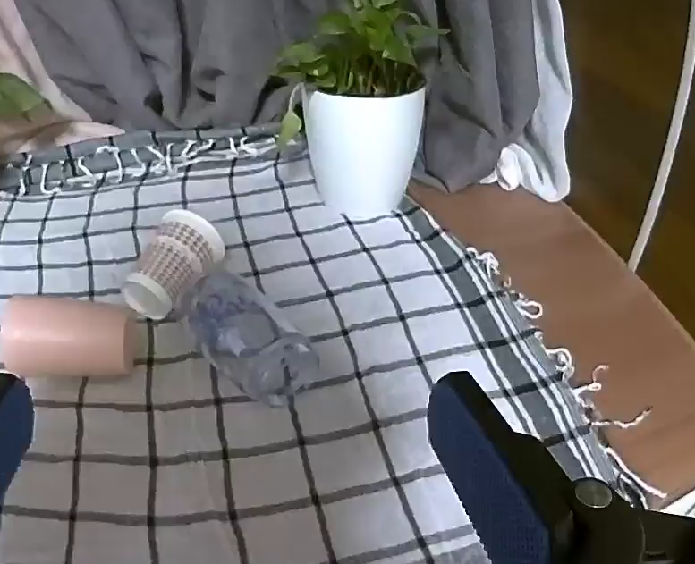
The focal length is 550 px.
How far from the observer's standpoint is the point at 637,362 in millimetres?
488

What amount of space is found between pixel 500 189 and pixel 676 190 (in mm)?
265

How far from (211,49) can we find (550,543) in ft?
2.20

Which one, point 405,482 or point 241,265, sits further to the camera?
point 241,265

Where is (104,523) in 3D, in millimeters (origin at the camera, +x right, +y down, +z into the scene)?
(-164, 178, 340)

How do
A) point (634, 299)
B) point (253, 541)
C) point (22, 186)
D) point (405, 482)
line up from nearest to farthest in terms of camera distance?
point (253, 541)
point (405, 482)
point (634, 299)
point (22, 186)

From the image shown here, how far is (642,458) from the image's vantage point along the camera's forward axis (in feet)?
1.33

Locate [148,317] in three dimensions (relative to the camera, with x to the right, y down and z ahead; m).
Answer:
(-0.189, 0.036, 0.504)

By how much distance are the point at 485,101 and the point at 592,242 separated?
0.22 metres

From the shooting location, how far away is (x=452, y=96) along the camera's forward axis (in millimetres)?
661

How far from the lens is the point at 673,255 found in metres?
0.53

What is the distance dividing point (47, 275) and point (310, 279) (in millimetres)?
292

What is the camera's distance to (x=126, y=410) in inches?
16.55

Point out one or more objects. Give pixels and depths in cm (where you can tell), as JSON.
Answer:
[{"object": "pink cup", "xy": [71, 339], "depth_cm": 40.9}, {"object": "clear patterned glass", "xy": [250, 343]}, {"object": "green plant", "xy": [361, 115], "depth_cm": 55.4}]

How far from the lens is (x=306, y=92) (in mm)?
569

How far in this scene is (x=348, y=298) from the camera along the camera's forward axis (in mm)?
541

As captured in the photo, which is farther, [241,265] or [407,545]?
[241,265]

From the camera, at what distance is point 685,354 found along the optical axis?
0.50 meters
